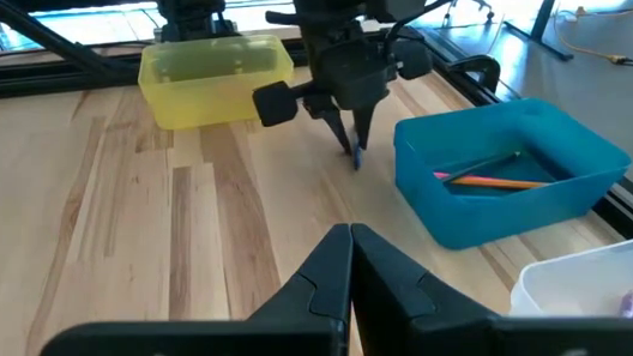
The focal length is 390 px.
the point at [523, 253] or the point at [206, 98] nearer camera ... the point at [523, 253]
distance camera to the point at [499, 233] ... 34.8 centimetres
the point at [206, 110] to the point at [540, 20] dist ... 340.1 centimetres
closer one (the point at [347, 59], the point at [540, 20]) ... the point at [347, 59]
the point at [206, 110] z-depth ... 48.1 centimetres
